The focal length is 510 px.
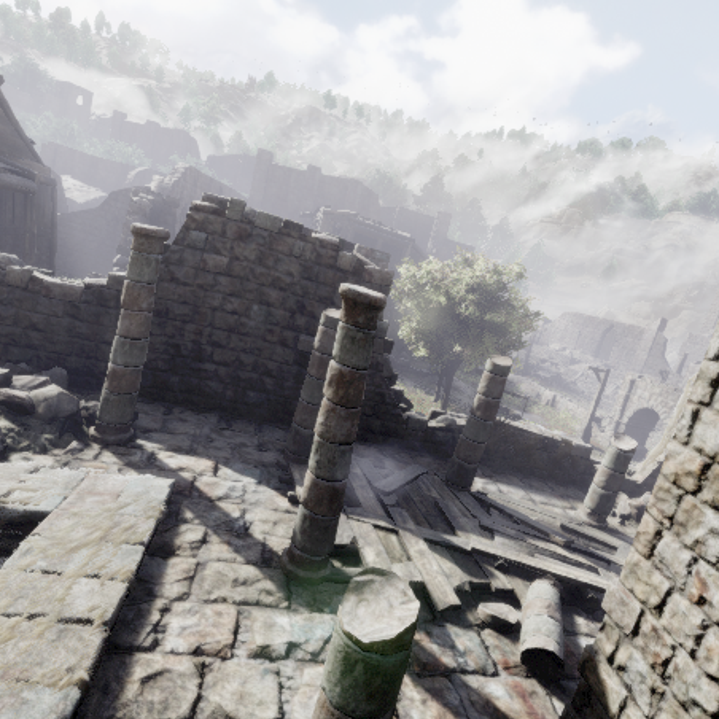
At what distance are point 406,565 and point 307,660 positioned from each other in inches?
90.3

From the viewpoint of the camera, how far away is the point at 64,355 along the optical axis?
11.9m

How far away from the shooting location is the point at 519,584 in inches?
304

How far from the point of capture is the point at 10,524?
6735 mm

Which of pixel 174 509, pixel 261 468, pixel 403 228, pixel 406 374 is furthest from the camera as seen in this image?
pixel 403 228

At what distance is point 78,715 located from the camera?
14.5 feet

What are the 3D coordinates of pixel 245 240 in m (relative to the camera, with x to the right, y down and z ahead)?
(-2.52, -2.65, 11.94)

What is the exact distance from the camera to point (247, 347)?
12400mm

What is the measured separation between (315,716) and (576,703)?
2.82 m

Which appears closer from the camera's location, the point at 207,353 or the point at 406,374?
the point at 207,353

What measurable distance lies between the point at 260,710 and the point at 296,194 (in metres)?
51.7

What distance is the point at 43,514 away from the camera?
6.77m

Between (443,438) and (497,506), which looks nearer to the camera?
(497,506)

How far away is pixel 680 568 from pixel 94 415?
9830mm

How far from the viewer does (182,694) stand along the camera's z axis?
4.82 m

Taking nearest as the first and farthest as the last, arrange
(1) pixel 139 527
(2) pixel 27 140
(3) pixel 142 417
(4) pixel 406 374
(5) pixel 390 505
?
1. (1) pixel 139 527
2. (5) pixel 390 505
3. (3) pixel 142 417
4. (2) pixel 27 140
5. (4) pixel 406 374

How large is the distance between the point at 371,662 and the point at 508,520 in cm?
765

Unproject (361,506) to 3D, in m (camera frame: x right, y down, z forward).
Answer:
(0.07, 2.69, 9.15)

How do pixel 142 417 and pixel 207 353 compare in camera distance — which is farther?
pixel 207 353

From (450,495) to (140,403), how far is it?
23.8ft

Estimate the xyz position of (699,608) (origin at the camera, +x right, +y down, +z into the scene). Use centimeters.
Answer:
(257, 189, 356)

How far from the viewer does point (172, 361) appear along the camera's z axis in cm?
1226

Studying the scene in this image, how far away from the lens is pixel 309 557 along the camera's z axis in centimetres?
682
